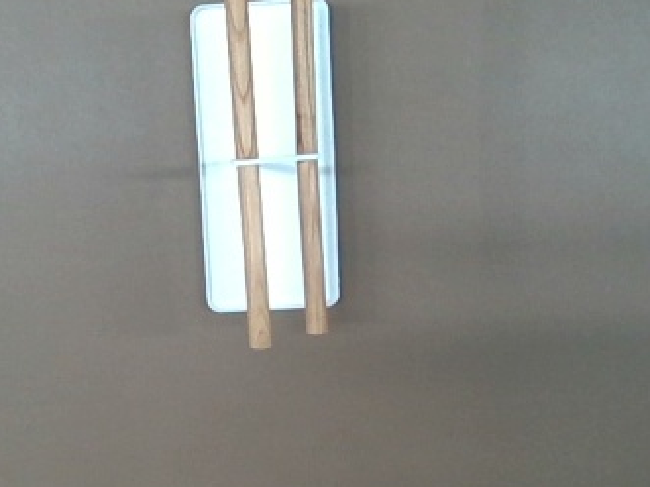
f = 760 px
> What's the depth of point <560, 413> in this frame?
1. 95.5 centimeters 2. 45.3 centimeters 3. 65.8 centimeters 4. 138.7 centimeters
3
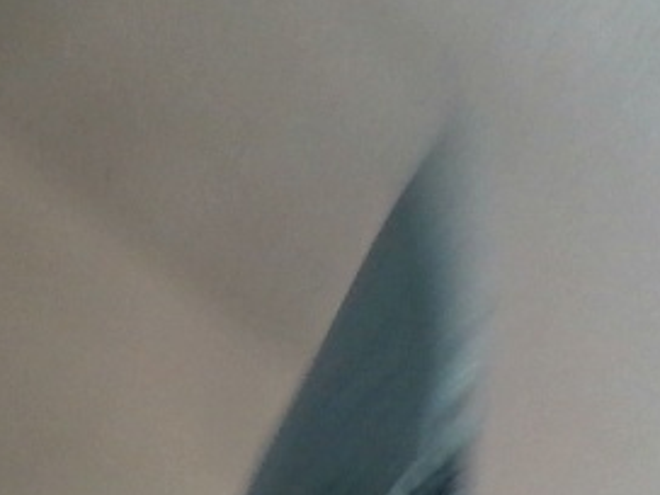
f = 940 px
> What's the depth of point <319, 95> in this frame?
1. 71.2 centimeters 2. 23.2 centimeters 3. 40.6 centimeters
3
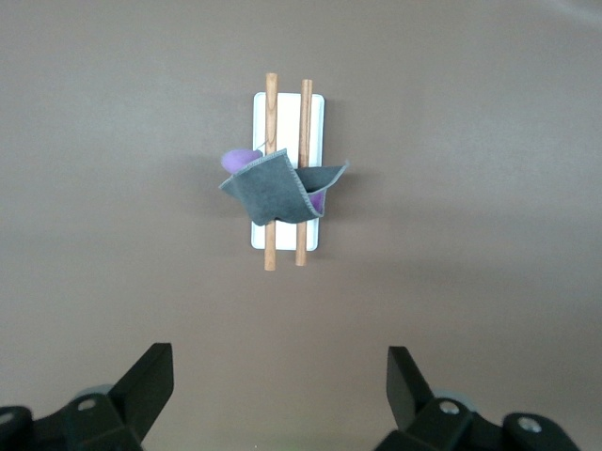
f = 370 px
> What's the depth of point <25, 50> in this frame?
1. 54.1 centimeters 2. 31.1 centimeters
1
